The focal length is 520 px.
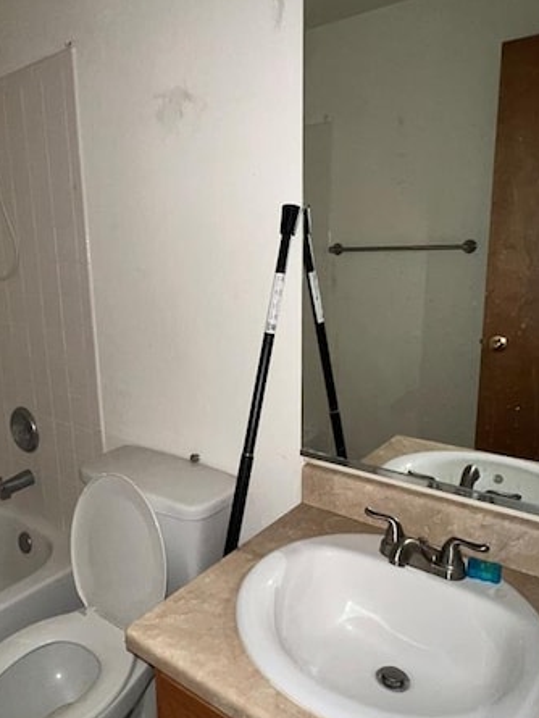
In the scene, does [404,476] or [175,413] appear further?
[175,413]

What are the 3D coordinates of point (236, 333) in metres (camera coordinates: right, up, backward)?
(-0.10, 0.06, -1.29)

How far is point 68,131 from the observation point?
4.94ft

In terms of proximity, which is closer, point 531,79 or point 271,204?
point 531,79

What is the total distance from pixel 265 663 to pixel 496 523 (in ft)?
1.68

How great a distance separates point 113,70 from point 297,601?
139cm

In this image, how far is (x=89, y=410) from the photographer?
1.69 m

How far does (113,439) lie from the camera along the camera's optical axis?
5.40 feet

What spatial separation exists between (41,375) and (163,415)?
0.65 meters

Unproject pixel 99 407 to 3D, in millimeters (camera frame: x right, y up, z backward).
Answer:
(-581, -164, -1659)

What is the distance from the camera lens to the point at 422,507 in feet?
3.48

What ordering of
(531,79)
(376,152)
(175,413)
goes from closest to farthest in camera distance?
(531,79), (376,152), (175,413)

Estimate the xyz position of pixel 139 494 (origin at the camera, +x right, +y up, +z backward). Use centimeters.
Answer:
(-33, -34, -125)

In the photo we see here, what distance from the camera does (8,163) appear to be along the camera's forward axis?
5.63 ft

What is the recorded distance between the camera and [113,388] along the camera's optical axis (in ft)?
5.26

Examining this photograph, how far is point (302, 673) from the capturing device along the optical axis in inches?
28.2

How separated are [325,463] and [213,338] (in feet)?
1.39

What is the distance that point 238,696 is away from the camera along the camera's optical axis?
68cm

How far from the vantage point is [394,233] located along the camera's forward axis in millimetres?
1131

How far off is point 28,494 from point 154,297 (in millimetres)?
1146

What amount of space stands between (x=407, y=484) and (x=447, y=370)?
0.80ft

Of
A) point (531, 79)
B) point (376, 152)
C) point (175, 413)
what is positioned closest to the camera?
point (531, 79)

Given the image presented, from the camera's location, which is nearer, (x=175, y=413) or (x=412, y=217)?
(x=412, y=217)
